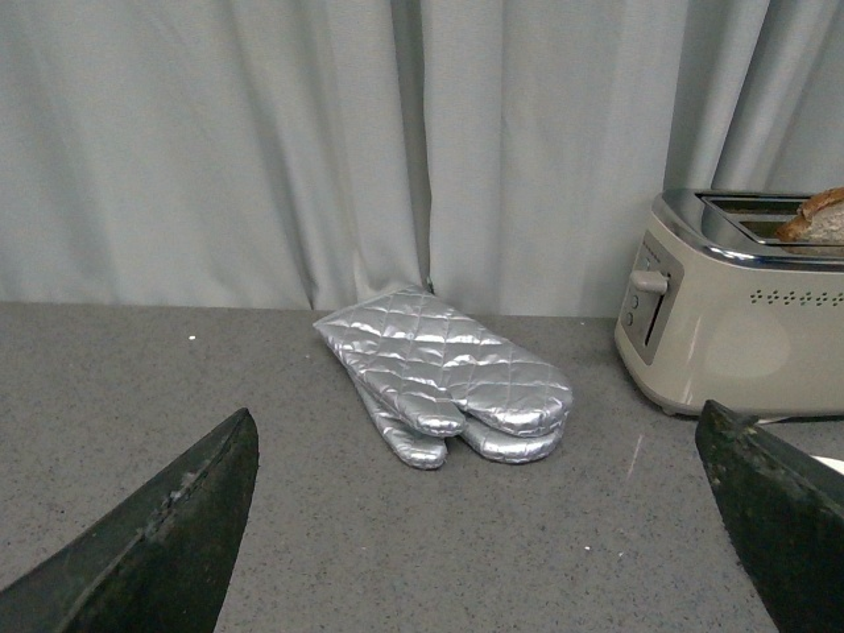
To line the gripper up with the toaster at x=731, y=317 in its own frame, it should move 25.3 cm to the right and 15.0 cm down.
